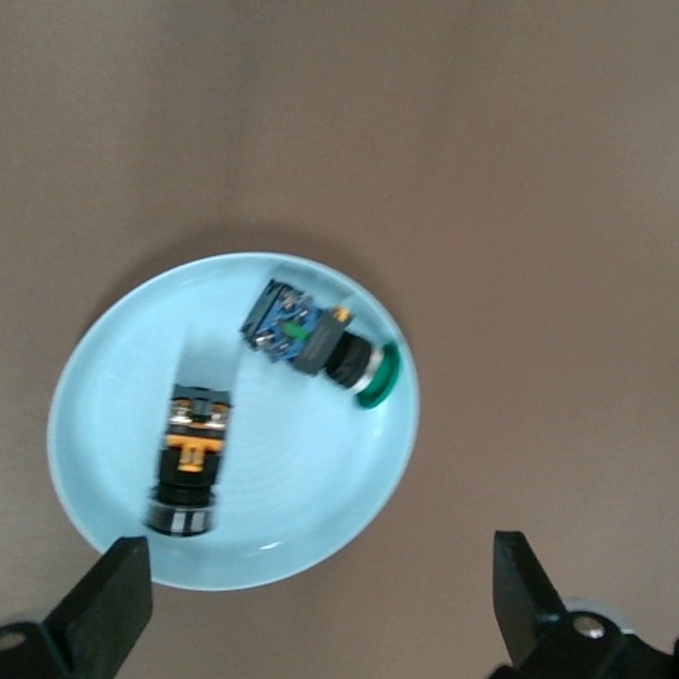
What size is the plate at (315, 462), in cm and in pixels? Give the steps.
True size ≈ 18.5 cm
Opposite edges: (50, 421), (415, 421)
Apparent size = 415 - 50 = 365 px
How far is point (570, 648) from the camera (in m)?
0.098
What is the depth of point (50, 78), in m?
0.245
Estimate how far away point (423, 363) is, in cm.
34.5
